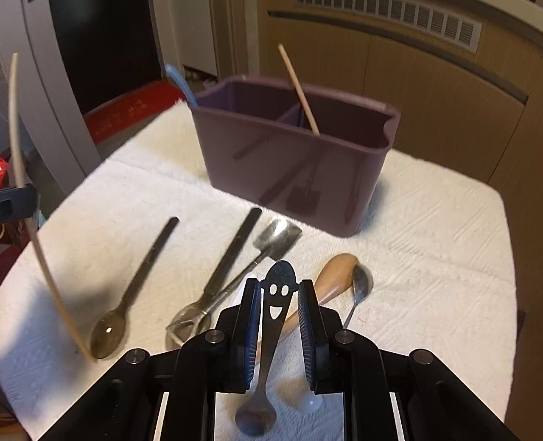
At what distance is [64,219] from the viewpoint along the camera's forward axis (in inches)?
11.09

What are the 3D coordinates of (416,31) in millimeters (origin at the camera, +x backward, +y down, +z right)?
(-438, -463, 352)

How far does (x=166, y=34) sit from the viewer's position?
1.66m

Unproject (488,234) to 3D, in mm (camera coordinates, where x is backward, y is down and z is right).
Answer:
(-239, 18, 266)

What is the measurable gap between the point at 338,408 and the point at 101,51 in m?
2.49

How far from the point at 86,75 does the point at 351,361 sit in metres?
2.48

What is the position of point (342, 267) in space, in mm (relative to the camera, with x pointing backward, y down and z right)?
(-221, 41, 62)

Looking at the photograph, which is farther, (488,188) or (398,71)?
(398,71)

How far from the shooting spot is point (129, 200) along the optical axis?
11.65 inches

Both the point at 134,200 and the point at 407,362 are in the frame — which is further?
the point at 134,200

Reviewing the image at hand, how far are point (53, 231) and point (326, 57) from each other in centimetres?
84.3

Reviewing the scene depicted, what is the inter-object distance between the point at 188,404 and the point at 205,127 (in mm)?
230

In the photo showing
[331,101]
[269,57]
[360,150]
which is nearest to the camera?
[360,150]

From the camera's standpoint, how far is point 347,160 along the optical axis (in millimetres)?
182

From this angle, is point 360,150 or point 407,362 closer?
point 407,362

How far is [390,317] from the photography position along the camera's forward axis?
0.643 ft

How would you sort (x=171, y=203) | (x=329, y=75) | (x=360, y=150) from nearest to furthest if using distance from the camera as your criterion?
(x=360, y=150), (x=171, y=203), (x=329, y=75)

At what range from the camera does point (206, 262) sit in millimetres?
239

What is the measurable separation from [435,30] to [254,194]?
23.36 inches

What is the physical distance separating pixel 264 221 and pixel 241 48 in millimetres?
909

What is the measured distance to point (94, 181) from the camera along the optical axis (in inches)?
12.83

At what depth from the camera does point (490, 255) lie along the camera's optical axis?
0.22 metres

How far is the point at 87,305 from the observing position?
20.6 centimetres
